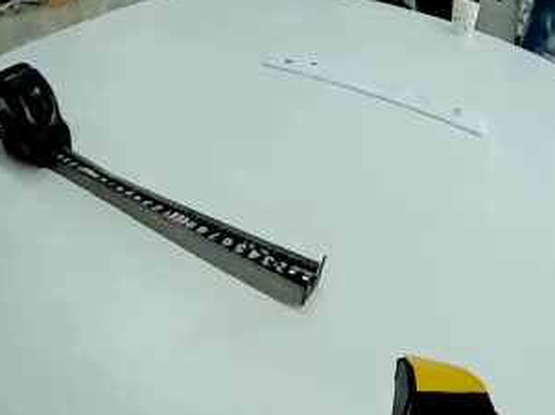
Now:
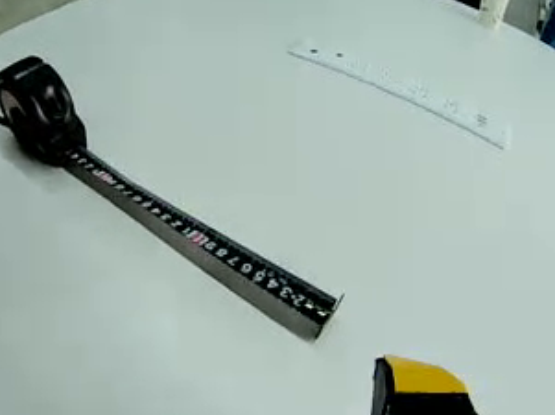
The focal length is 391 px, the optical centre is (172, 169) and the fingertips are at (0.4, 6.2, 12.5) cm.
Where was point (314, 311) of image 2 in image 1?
[298, 276]
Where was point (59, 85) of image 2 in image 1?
[45, 87]
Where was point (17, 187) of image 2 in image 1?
[2, 188]
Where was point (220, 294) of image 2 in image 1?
[202, 269]
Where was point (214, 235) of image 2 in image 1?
[195, 215]
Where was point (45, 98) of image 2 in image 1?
[32, 98]
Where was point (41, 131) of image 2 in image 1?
[27, 132]
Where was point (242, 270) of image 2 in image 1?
[223, 243]
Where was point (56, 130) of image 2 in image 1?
[41, 130]
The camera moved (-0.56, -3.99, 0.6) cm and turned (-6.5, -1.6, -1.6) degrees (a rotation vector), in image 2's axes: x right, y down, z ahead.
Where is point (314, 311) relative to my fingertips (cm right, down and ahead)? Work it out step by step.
Match in image 1: (298, 276)
Lens distortion: too large to triangulate
Depth: about 20.2 cm
Right of the camera: about 8.1 cm
Down from the camera: about 8.1 cm
From the fingertips = (right, down, depth) - fingertips = (8.1, 8.1, 20.2) - (0.4, 6.2, 12.5) = (7.7, 1.9, 7.7) cm
Between the fingers? no
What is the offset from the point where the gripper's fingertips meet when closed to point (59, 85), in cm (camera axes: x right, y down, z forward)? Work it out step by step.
Match in image 1: (45, 87)
Lens distortion: small
With the camera's turn undone = (45, 87) rotated by (6.5, 1.6, 1.6) degrees = (56, 37)
Shift in y = 37 - 85 = -48 px
Pixels from centre = 37 - 169 = -132 px
Depth = (focal length * move down - pixels from centre * move ahead) / shift = (391 * (-3.99) - (-132) * 0.6) / (-48) = (-1560.09 - (-79.2)) / (-48) = -1480.89 / (-48) = 30.9 cm
Right of the camera: about -9.3 cm
Down from the camera: about -6.9 cm
From the fingertips = (right, down, depth) - fingertips = (-9.3, -6.9, 30.9) - (0.4, 6.2, 12.5) = (-9.7, -13.1, 18.4) cm
Between the fingers? no
